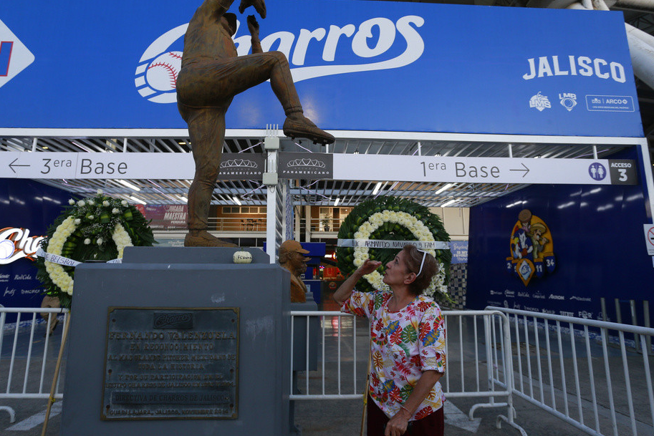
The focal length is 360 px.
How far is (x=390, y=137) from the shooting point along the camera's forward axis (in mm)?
7412

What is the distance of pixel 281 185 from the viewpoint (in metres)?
7.52

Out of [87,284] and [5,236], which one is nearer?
[87,284]

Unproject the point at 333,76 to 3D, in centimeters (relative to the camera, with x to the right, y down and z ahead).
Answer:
(14, -304, 768)

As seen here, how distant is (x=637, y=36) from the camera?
8807mm

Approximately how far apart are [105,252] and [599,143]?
9.10 m

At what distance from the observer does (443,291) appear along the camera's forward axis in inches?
176

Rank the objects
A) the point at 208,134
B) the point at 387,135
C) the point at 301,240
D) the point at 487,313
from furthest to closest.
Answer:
the point at 301,240 > the point at 387,135 > the point at 487,313 > the point at 208,134

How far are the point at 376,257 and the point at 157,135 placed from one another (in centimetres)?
531

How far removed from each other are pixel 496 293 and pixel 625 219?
197 inches

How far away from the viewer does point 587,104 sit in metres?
7.71

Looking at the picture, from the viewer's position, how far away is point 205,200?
2424 mm

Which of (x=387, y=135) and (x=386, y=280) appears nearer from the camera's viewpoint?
(x=386, y=280)

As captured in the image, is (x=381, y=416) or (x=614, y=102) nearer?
(x=381, y=416)

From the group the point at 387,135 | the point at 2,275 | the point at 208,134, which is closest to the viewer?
the point at 208,134

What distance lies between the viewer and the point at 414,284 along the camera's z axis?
1.94m

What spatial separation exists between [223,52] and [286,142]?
5.36 metres

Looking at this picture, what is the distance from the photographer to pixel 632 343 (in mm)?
7482

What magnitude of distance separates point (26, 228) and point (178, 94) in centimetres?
994

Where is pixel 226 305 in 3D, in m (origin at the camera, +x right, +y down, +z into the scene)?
(-0.53, 0.46, 1.90)

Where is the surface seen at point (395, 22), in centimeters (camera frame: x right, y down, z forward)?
(154, -443, 807)

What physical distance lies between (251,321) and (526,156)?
9276 millimetres

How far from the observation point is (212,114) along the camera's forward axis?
2382 mm
